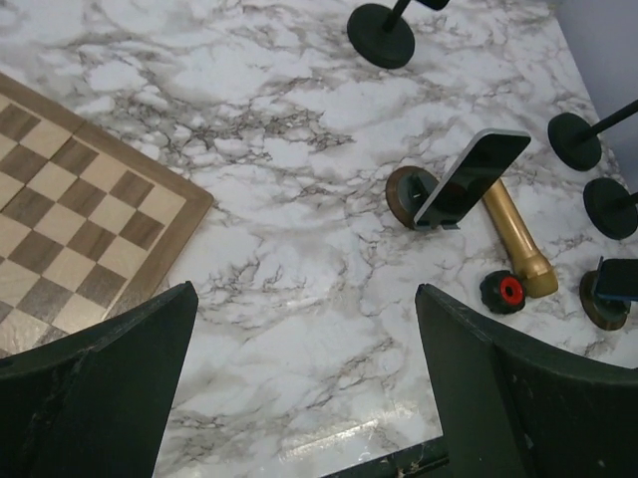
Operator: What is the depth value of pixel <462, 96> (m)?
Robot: Measured from the camera, pixel <462, 96> is 0.630 metres away.
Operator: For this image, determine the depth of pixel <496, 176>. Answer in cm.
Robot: The camera is separated from pixel <496, 176> by 43.8 centimetres.
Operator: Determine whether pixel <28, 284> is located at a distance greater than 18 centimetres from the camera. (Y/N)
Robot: Y.
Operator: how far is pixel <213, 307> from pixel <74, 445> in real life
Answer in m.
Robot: As the crow flies, pixel <74, 445> to pixel <213, 307> is 0.326 metres.
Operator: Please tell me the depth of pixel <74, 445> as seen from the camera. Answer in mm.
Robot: The camera sees pixel <74, 445> at a depth of 77 millimetres.
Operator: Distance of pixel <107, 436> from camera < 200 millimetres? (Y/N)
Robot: Y.
